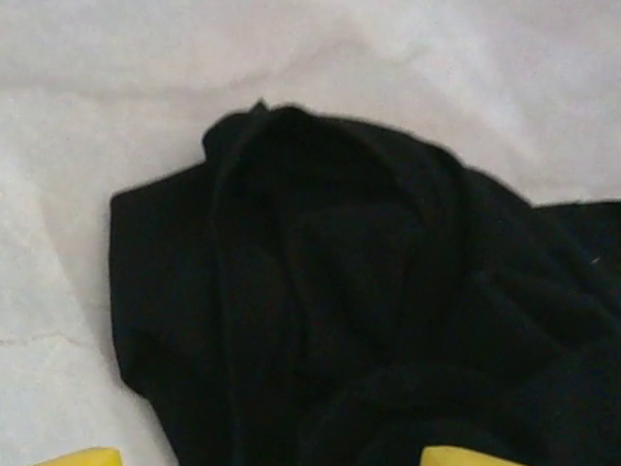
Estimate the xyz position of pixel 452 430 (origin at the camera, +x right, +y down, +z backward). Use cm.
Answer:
(4.8, 6.8, -20.5)

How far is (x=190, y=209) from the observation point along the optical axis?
0.812 ft

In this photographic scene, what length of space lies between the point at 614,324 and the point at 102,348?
0.198 meters

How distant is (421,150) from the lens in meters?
0.262

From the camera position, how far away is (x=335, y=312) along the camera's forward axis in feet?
0.782

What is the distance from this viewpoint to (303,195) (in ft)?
0.814

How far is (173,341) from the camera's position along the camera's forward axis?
22.0cm

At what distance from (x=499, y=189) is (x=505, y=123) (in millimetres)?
152

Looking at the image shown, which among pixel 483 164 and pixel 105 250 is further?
pixel 483 164

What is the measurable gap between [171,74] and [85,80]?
4.4cm

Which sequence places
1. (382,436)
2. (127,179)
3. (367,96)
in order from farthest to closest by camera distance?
(367,96), (127,179), (382,436)

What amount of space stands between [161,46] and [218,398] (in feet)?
0.611

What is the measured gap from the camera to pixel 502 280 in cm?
24.6

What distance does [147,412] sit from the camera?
0.740ft

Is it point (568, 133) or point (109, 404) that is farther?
point (568, 133)

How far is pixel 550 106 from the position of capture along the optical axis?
0.450m

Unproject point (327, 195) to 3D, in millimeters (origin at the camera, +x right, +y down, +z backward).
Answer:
(7, -15, -249)

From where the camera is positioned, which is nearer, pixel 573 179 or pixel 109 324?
pixel 109 324

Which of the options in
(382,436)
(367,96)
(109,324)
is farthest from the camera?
(367,96)

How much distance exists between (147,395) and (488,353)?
0.134 meters

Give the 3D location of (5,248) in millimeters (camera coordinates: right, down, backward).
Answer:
(-121, 6, -227)

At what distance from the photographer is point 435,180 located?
0.256m

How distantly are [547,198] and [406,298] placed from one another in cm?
20.1
